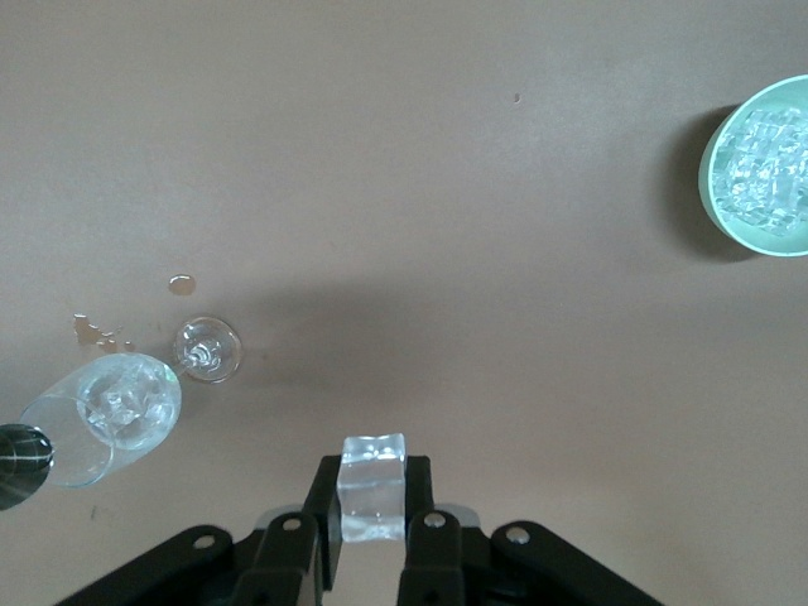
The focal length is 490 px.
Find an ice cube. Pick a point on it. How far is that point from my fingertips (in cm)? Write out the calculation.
Where the fingertips would meet: at (374, 482), depth ≈ 16.4 cm
Ice cube: at (374, 485), depth ≈ 13.8 cm
Ahead = object depth - fingertip depth = 13.8 - 16.4 = -2.6 cm
Right of the fingertips ≈ 0.2 cm
Down from the fingertips ≈ -0.9 cm
Straight-line distance = √(ahead² + right² + down²) = √((-2.6)² + 0.2² + (-0.9)²) = 2.8 cm
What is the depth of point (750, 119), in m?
0.388
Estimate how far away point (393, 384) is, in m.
0.484
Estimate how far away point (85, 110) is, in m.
0.449
